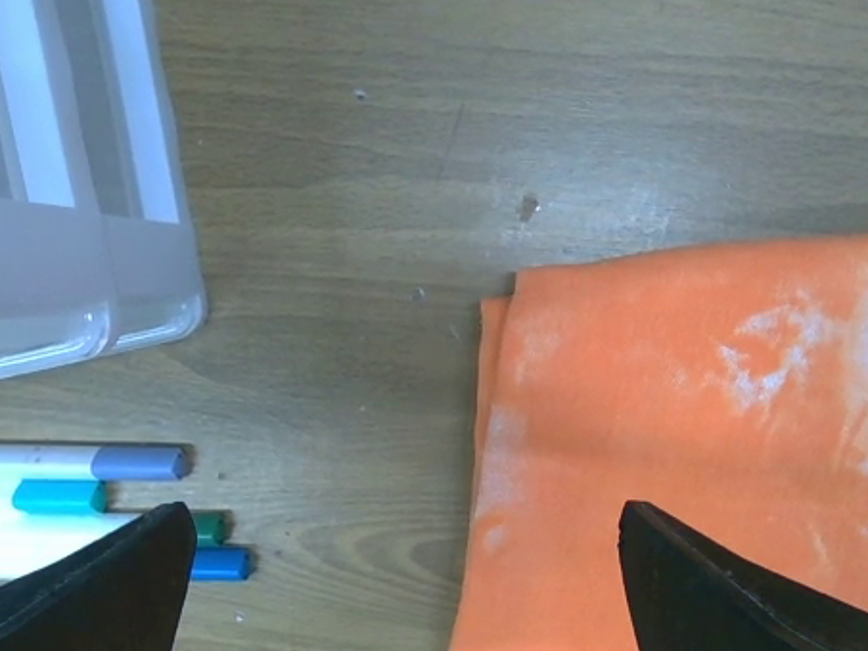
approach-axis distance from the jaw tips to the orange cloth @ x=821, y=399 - 66 mm.
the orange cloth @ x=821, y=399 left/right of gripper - Right.
